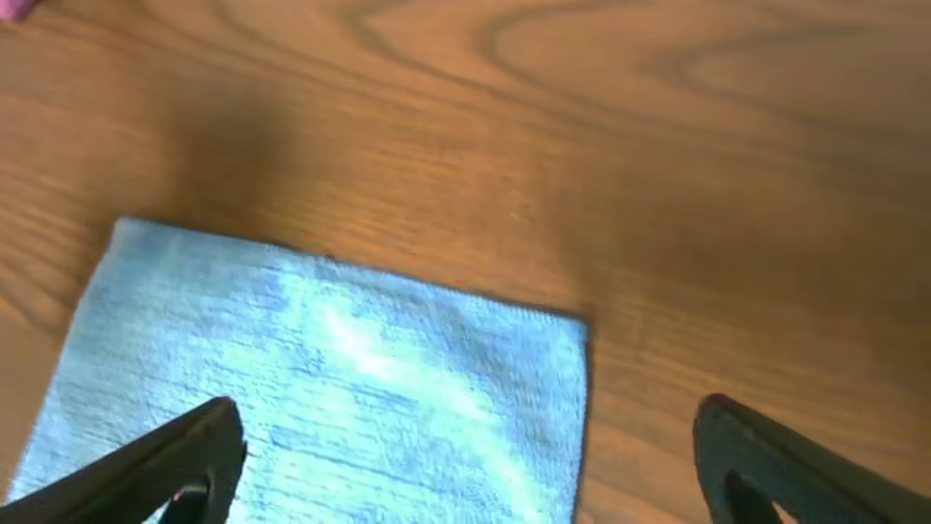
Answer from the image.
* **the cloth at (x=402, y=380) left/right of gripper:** Left.
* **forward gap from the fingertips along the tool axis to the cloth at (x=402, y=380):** 12 centimetres.
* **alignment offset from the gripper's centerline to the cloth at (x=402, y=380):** 3 centimetres left, 8 centimetres down.
